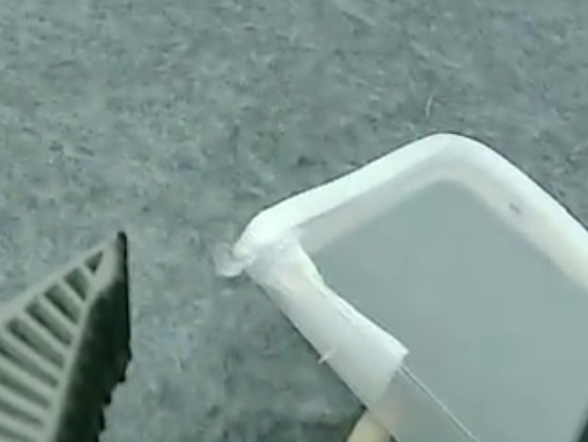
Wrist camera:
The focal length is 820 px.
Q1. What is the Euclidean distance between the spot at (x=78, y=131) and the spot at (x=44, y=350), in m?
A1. 0.192 m

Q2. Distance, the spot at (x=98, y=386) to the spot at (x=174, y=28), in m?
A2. 0.240 m

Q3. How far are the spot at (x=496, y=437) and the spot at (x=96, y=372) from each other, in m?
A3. 0.170 m

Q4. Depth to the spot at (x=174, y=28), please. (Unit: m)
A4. 0.326 m

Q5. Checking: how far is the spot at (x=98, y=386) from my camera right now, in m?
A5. 0.109 m

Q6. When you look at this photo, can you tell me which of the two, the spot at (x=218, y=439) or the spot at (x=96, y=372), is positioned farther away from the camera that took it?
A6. the spot at (x=218, y=439)

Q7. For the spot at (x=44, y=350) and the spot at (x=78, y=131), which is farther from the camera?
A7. the spot at (x=78, y=131)

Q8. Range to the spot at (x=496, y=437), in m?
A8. 0.249 m

